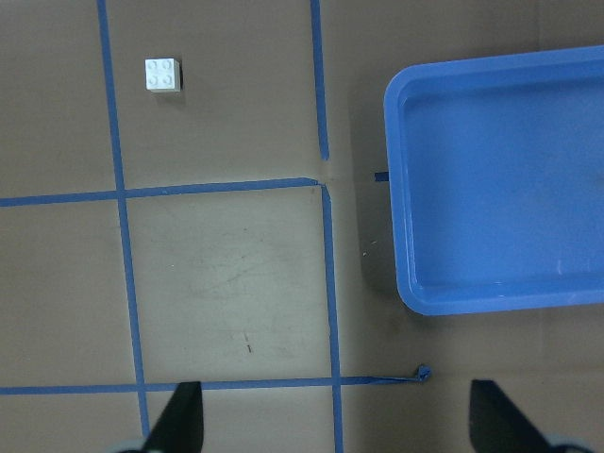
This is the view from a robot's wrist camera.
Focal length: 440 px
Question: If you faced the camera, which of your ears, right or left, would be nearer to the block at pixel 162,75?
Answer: Right.

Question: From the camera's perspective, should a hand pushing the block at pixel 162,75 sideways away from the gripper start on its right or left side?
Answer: Right.

